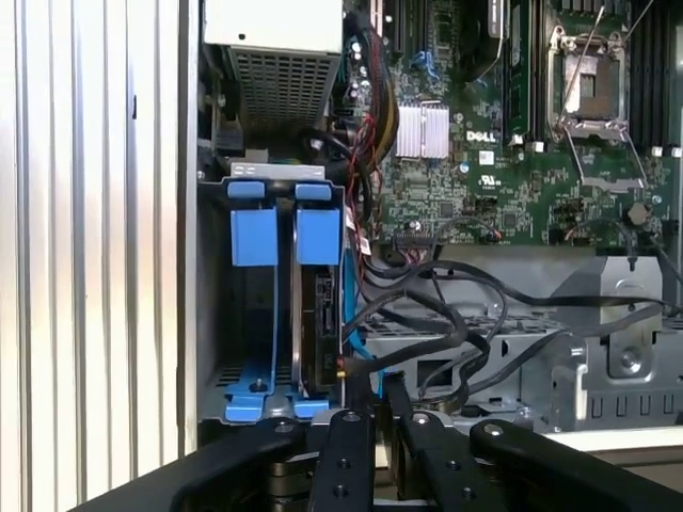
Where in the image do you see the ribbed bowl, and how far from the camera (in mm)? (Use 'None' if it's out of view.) None
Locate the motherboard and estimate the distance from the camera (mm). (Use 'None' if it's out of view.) <480, 160>, 357 mm
